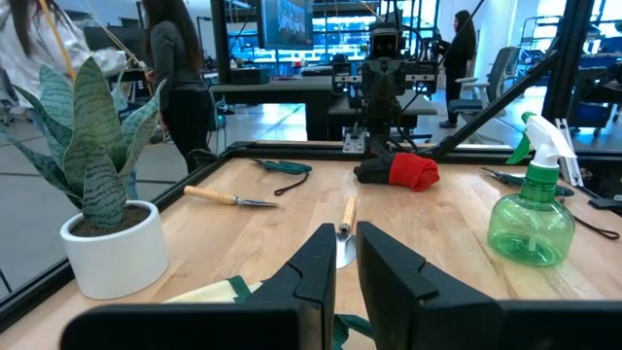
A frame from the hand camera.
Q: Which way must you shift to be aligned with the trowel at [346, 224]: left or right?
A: From what I can see, right.
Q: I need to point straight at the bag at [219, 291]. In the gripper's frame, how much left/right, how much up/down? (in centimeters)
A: The alignment correction needed for the bag at [219, 291] in the end effector's frame is 8.2 centimeters to the left and 10.7 centimeters down.
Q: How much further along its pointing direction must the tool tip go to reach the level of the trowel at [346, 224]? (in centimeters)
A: 30.5 centimeters from the fingertips.
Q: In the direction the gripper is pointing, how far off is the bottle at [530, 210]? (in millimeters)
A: Approx. 237 millimeters.
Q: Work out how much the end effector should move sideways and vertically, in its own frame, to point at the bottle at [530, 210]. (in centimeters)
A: The in-plane displacement from the gripper axis to the bottle at [530, 210] amounts to 24.4 centimeters to the right and 10.6 centimeters down.
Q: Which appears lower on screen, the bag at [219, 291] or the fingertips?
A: The bag at [219, 291] is lower in the photo.
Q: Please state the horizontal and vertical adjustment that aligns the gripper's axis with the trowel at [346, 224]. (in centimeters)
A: The in-plane displacement from the gripper axis to the trowel at [346, 224] amounts to 3.6 centimeters to the right and 16.0 centimeters down.
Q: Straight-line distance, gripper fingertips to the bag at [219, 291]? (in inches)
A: The fingertips are 6.6 inches from the bag at [219, 291].
